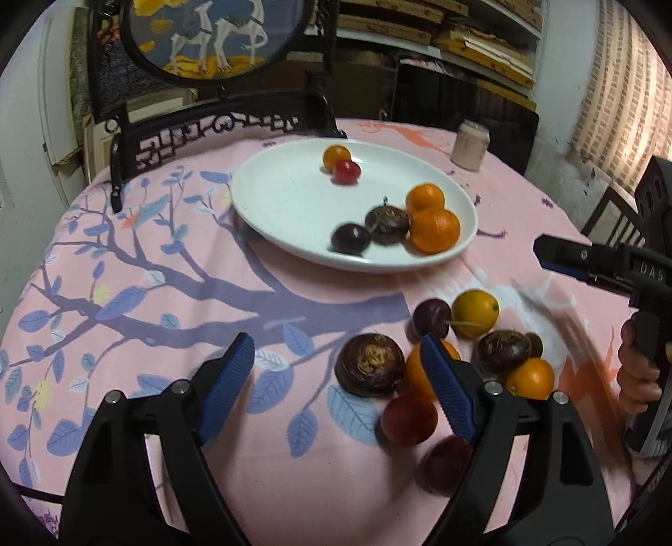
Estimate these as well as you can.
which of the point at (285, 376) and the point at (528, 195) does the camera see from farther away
the point at (528, 195)
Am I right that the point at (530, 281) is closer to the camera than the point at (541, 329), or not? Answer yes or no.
no
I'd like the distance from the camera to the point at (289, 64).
about 0.828 meters
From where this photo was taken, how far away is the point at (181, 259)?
about 0.196 meters
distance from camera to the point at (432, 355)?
about 0.102 meters
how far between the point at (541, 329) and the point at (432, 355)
about 0.171 meters
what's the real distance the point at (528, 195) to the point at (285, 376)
about 0.518 meters
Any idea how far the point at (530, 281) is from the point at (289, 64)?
about 1.128 meters
